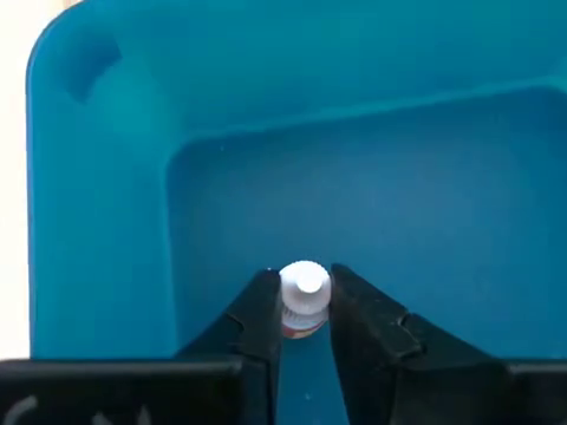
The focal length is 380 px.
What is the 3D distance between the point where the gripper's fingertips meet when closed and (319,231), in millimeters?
41

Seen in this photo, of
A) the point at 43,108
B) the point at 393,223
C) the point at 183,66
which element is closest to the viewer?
the point at 43,108

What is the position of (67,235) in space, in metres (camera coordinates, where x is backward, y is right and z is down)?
(-0.092, -0.053, 0.006)

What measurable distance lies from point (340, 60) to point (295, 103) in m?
0.03

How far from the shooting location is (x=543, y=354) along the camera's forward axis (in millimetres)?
136

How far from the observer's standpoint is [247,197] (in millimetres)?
152

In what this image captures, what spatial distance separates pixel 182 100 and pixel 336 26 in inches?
2.27

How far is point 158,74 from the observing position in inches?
4.79

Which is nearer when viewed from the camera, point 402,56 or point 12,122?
point 402,56

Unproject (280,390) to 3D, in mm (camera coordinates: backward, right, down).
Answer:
(-135, -1, 63)

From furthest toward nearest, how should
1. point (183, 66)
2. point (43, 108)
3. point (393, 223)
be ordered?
1. point (393, 223)
2. point (183, 66)
3. point (43, 108)

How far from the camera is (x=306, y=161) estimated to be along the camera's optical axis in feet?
0.51

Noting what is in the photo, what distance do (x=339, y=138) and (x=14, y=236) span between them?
14.1 cm

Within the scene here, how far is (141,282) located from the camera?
0.404 ft

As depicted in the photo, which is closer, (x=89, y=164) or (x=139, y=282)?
(x=89, y=164)

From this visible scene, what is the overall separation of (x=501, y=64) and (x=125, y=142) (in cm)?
13.9

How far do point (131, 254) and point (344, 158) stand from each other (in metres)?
0.09

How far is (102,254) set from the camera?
10.4 centimetres

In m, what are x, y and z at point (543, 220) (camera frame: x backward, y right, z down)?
(-0.146, 0.097, 0.003)

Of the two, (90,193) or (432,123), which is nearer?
(90,193)

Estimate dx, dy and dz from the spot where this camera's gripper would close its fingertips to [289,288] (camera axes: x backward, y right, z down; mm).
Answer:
(18, -4, -1)

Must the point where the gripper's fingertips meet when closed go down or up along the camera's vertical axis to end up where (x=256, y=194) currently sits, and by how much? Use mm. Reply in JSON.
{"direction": "up", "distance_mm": 26}

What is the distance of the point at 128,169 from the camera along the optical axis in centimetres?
12.2

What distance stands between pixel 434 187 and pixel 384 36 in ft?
0.20

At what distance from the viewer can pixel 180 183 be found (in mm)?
153

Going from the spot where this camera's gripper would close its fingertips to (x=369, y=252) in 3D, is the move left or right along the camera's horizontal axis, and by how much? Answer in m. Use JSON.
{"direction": "right", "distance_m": 0.027}

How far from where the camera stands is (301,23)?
112 millimetres
